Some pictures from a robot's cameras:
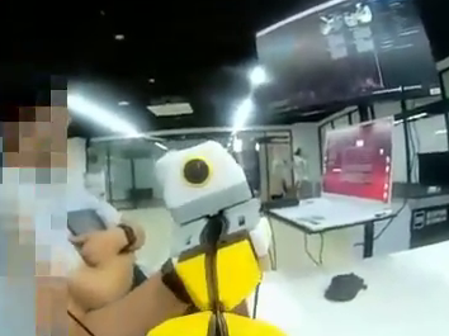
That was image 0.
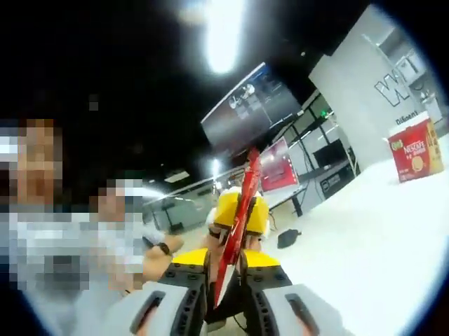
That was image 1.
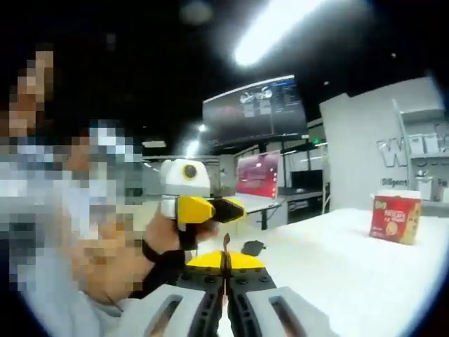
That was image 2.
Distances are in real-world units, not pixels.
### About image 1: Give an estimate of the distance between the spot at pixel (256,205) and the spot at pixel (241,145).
28 inches

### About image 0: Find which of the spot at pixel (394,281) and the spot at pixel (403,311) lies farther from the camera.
the spot at pixel (394,281)

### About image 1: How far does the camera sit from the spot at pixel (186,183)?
196 inches

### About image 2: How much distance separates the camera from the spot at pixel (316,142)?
122 inches

